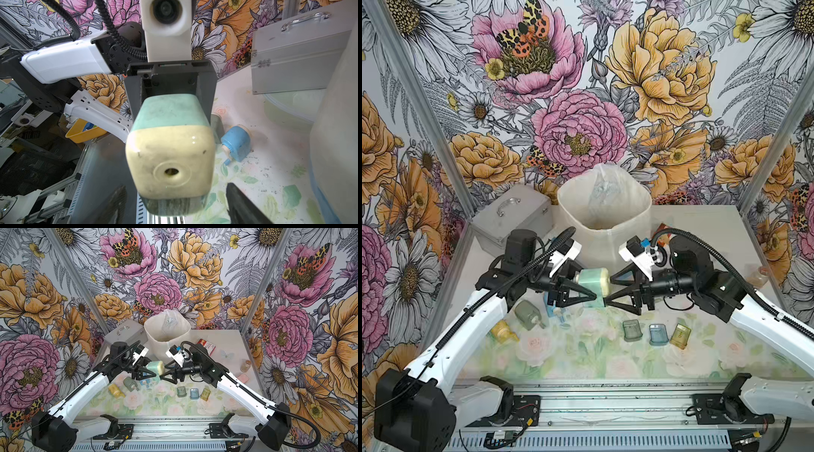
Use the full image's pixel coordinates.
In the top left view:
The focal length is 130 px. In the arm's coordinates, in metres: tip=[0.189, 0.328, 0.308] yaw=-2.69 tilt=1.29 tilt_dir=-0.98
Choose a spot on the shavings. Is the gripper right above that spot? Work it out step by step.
Shavings: at (255, 158)
Spot straight below the gripper: (176, 188)
Offset right in the image: about 0.105 m
Offset up in the image: about 0.143 m
Image right, in the arm's axes = (cos(yaw), sin(yaw)) = (cos(-2.69), sin(-2.69)) = (-0.900, -0.436)
Image up, in the arm's axes = (-sin(yaw), cos(yaw)) = (0.436, -0.900)
Move = offset right * image right + offset up * image up = 0.105 * (-0.900, -0.436) + 0.143 * (0.436, -0.900) = (-0.032, -0.174) m
New position = tip + move = (0.189, 0.328) + (-0.032, -0.174) = (0.157, 0.154) m
Distance to move = sqrt((-0.032)^2 + (-0.174)^2) = 0.177 m
Lined up (within 0.02 m)? 0.177 >= 0.02, so no
